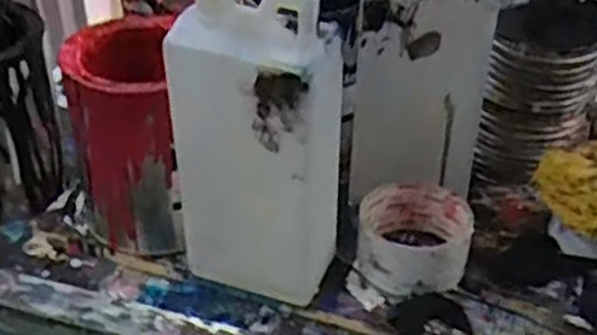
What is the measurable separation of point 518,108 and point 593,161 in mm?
91

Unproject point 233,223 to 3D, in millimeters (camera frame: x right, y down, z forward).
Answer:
(-43, 37, 554)

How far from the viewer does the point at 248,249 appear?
0.564 m

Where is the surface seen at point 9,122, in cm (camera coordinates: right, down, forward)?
(-21.5, -3.3, 62.9)

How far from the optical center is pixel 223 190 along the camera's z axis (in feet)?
1.774

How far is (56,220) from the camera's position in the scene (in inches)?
25.72

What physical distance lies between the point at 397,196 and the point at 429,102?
3.15 inches

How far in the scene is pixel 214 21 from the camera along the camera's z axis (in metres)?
0.476

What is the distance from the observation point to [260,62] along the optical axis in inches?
18.40

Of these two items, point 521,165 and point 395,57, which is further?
point 521,165

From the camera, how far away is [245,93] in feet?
1.587

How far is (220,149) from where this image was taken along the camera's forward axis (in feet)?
1.707

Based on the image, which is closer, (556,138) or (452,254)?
(452,254)

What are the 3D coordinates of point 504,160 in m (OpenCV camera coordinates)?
(0.172, -0.006, 0.684)

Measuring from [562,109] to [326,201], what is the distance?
24.6cm

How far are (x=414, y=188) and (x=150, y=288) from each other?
8.28 inches

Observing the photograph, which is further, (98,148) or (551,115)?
(551,115)

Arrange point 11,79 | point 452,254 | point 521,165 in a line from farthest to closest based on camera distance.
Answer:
point 521,165
point 11,79
point 452,254

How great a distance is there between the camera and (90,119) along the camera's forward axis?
552 mm

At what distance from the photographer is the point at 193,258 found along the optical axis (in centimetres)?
59.0

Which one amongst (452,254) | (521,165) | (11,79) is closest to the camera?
(452,254)

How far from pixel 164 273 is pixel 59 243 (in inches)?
3.51

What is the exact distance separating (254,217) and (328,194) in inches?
2.19
